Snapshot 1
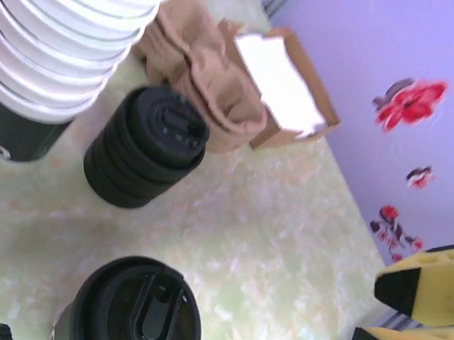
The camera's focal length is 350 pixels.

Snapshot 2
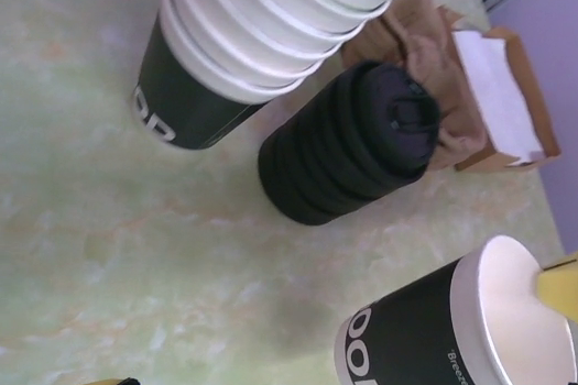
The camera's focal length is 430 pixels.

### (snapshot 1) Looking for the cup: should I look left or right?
left

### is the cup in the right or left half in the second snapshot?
right

